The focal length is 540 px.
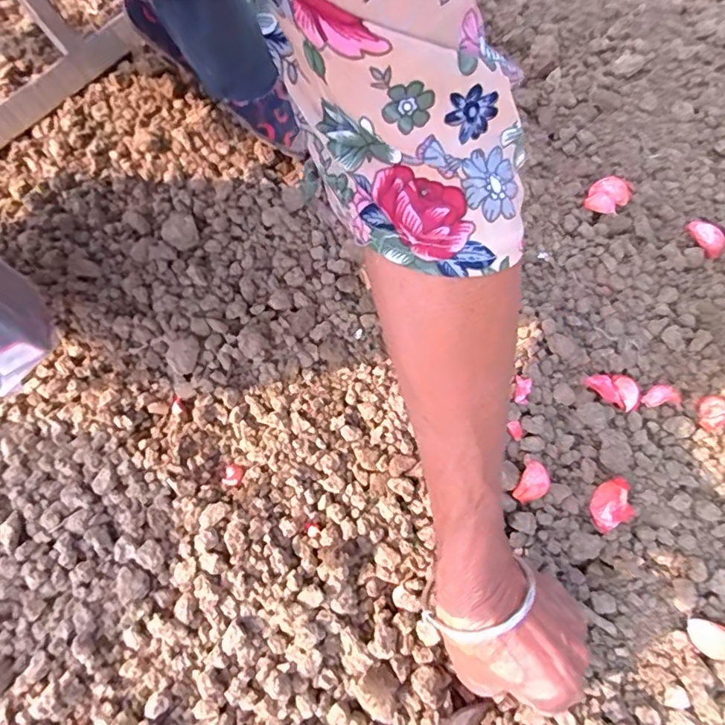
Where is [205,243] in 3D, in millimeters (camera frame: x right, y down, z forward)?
(-139, -105, 480)

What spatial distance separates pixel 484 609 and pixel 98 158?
19.95 inches

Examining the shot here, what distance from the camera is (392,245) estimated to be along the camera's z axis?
0.23 metres

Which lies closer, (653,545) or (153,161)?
(653,545)

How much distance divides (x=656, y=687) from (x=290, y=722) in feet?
0.81

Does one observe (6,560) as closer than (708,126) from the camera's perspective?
Yes

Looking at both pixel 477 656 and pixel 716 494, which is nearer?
pixel 477 656

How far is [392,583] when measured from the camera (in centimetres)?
39.3

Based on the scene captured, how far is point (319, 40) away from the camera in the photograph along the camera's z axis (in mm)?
169

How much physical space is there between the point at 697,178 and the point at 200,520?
51.1cm

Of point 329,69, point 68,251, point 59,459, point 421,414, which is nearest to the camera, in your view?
point 329,69

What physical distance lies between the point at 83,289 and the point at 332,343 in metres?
0.22

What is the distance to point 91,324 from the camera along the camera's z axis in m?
0.46

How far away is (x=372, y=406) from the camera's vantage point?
0.43 m

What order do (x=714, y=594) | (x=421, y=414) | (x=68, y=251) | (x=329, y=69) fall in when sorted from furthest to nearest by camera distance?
(x=68, y=251) → (x=714, y=594) → (x=421, y=414) → (x=329, y=69)

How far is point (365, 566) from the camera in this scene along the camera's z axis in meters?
0.39

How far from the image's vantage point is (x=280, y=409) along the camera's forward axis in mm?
427

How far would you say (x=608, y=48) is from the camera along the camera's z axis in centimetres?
54.7

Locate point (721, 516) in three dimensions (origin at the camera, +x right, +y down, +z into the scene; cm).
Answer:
(25.5, 11.0, 38.6)

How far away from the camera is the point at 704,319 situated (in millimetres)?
451

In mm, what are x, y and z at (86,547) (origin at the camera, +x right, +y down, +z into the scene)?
(-203, 136, 400)

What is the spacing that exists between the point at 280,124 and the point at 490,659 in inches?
17.49

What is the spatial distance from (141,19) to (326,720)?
0.59 m
